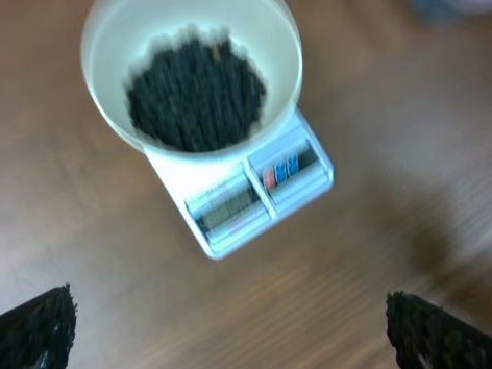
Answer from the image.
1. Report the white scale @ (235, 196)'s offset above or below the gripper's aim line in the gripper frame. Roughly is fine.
8 cm down.
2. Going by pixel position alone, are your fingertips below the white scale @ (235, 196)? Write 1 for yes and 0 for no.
1.
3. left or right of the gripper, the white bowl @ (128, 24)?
Left.
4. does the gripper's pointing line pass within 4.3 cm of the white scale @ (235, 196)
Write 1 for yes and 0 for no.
0
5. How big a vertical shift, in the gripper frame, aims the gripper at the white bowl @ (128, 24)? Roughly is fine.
7 cm up.
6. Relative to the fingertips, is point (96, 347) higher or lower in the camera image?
Lower.
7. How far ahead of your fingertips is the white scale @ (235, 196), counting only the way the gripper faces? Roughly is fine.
22 cm.
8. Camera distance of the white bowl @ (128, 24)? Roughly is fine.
29 cm.
